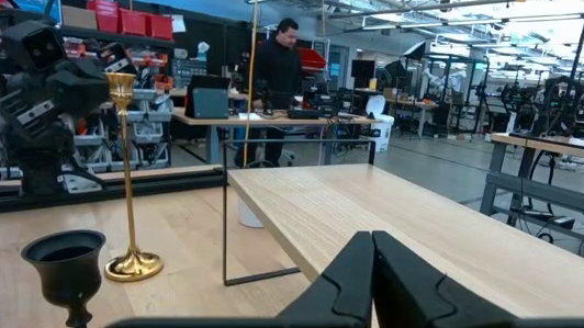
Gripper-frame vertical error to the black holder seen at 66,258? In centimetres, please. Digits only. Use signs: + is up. -4.1
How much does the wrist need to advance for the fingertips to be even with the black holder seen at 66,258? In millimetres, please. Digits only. 55
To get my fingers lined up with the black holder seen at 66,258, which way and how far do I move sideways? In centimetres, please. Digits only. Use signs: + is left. 14.5
